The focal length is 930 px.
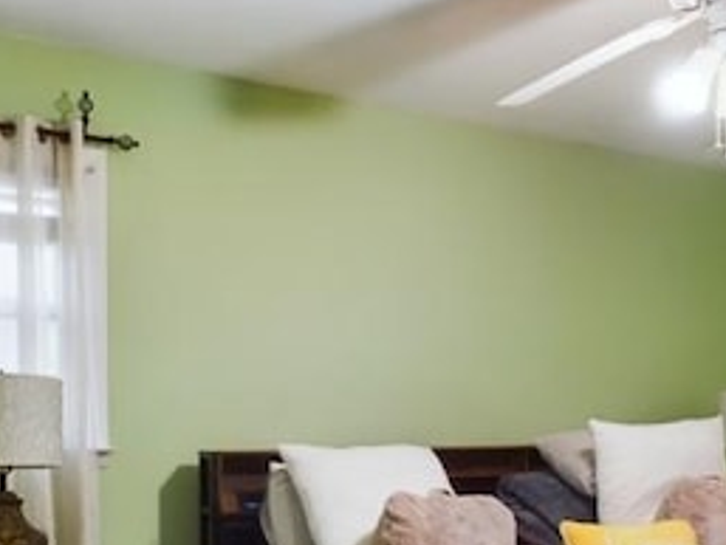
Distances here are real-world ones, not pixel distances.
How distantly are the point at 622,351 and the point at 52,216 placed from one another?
8.19 ft

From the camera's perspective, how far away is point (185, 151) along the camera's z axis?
3.40 m

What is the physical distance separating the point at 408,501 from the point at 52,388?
1.06 meters

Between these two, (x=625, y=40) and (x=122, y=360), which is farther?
(x=122, y=360)

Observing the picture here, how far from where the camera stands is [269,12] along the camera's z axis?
2.99 meters

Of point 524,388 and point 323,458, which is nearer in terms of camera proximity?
point 323,458

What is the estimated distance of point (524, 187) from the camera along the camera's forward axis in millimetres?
4062

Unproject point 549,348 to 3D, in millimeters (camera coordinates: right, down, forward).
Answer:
(819, 340, 4021)

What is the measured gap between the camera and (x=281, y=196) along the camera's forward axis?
3.54 metres

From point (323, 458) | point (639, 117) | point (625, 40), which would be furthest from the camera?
point (639, 117)

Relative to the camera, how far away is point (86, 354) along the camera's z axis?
120 inches

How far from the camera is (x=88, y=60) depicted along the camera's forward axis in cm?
332

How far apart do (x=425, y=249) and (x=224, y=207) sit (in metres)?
0.83

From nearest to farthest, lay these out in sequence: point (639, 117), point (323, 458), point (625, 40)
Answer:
1. point (625, 40)
2. point (323, 458)
3. point (639, 117)

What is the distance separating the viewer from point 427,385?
3702 mm

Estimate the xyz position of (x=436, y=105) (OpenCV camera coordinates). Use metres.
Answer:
(0.30, -0.63, 3.77)

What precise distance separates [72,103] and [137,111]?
21 cm

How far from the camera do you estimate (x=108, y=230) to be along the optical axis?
3.24 m

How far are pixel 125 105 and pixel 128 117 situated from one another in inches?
1.5

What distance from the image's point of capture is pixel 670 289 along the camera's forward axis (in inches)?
172

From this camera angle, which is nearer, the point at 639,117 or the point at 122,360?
the point at 122,360

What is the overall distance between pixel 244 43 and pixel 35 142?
73cm

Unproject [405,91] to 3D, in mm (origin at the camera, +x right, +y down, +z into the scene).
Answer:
(168, -650, 3619)
